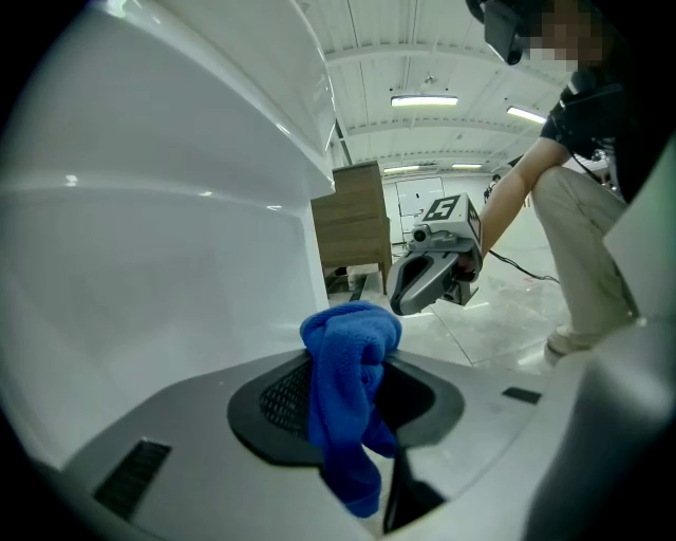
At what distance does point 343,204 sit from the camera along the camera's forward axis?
821 millimetres

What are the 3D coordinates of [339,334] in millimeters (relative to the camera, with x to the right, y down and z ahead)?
(0, 34, 82)

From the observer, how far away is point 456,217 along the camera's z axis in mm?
173

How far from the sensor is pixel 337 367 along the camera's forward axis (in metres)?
0.080

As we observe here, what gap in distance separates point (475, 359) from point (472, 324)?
17.7cm

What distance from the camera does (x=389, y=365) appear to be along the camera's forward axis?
0.266ft

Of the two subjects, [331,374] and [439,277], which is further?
[439,277]

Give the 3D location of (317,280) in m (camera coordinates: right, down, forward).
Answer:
(-0.030, 0.013, 0.207)

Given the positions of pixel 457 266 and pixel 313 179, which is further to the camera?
pixel 457 266

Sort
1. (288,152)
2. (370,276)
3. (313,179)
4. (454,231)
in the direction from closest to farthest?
(288,152)
(313,179)
(454,231)
(370,276)

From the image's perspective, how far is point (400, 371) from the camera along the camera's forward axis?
0.073 meters

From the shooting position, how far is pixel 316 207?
856 mm

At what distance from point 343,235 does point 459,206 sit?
69.9 cm

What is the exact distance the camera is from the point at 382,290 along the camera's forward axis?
95.2 cm

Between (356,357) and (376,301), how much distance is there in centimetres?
74.0

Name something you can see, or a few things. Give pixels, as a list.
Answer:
- blue cloth (350,407)

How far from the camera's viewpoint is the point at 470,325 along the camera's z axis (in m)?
0.433

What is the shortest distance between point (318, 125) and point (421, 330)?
58.2cm
